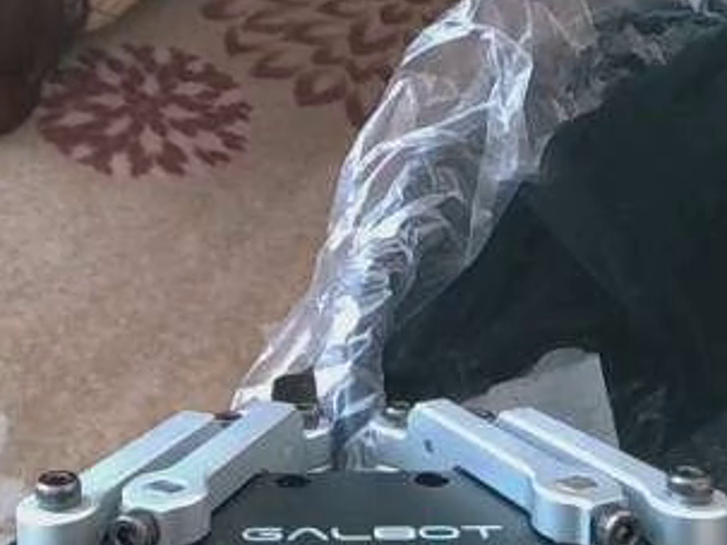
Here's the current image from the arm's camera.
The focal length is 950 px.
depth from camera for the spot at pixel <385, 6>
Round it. In this image, the depth of the spot at pixel <385, 6> is roughly 46 in.
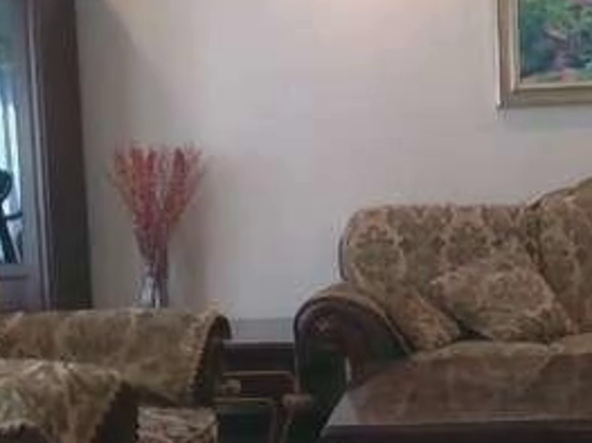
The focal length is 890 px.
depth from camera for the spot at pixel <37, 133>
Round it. In this image, the depth of the spot at pixel <37, 133> is roughly 139 in.
